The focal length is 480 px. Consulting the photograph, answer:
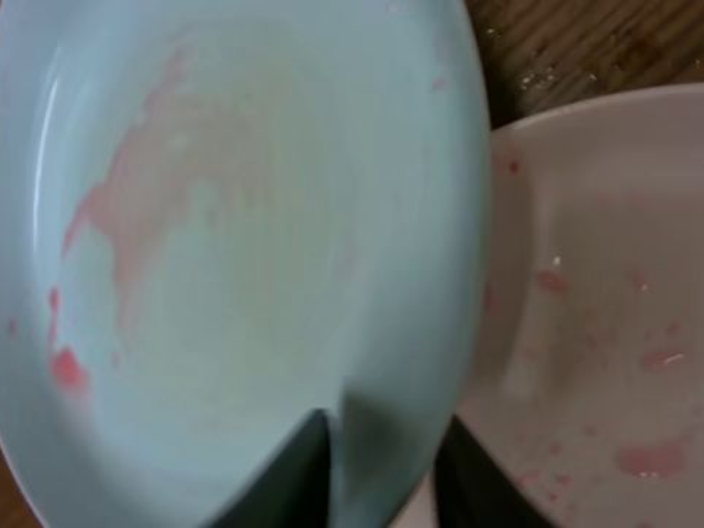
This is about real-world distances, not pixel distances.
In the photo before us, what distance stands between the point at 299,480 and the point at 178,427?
0.283 ft

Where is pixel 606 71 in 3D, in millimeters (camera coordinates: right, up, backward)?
(55, 42, -99)

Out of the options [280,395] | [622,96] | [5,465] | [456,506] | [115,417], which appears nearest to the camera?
[456,506]

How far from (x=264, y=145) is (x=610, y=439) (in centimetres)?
11.0

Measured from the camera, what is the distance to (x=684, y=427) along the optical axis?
0.321 feet

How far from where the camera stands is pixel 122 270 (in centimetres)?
15.3

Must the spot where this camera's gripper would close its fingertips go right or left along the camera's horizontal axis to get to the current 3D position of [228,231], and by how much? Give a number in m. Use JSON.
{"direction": "left", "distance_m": 0.040}

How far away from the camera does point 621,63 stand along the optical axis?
3.83 inches

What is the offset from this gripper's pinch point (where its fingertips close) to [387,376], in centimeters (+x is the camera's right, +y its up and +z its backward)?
(0.3, 0.9, -1.4)

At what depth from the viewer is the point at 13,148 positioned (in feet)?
0.543

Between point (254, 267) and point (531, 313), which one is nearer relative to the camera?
point (531, 313)

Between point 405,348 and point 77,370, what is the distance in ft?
0.381

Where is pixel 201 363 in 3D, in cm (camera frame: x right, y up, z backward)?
(-4.3, -2.8, -13.8)

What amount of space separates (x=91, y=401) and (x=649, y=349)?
0.160 m

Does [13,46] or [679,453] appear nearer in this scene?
[679,453]

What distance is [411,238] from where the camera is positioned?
0.107 meters

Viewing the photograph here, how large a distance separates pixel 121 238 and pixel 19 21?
7.6cm

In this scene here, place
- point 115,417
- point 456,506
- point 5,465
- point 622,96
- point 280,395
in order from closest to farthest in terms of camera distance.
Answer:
point 456,506
point 622,96
point 280,395
point 115,417
point 5,465

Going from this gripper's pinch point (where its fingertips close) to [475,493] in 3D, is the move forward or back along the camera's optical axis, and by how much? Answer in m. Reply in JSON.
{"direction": "back", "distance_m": 0.034}

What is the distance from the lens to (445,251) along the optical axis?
10.4 cm

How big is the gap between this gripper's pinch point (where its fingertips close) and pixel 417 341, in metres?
0.023

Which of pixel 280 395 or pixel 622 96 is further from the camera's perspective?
pixel 280 395

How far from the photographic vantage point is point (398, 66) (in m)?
0.107

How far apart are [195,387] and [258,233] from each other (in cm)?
4.8

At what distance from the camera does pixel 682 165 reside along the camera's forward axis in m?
0.089

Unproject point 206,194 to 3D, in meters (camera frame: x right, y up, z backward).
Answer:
(-0.041, 0.020, -0.137)

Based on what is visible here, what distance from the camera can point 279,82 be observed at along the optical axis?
0.124 meters
